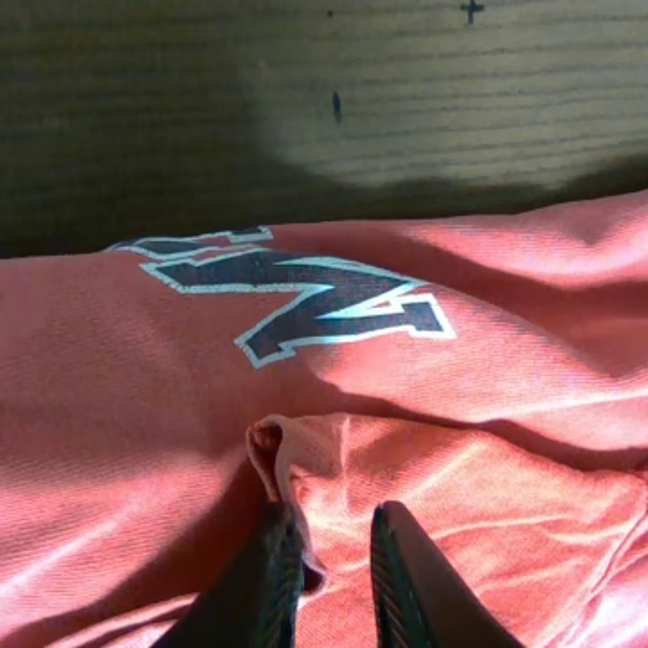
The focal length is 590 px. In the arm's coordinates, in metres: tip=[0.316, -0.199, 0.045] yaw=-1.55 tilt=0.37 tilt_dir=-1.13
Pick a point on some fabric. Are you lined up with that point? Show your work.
Fabric: pixel (612, 395)
Spot straight below the gripper: (297, 471)
Gap right in the picture ≈ 0.078 m
Gap up in the picture ≈ 0.003 m
Picture right, in the arm's axes = (cos(yaw), sin(yaw)) = (cos(-1.55), sin(-1.55)) = (0.021, -1.000)
Picture up, in the arm's axes = (-sin(yaw), cos(yaw)) = (1.000, 0.021)
Move = gap right × picture right + gap up × picture up = 0.078 × (0.021, -1.000) + 0.003 × (1.000, 0.021) = (0.005, -0.078) m
Goal = tip + move = (0.316, -0.199) + (0.005, -0.078) = (0.321, -0.277) m
Length of the move = √(0.005² + (-0.078)²) = 0.078 m
Lined up (within 0.02 m)? 0.078 ≥ 0.02, so no
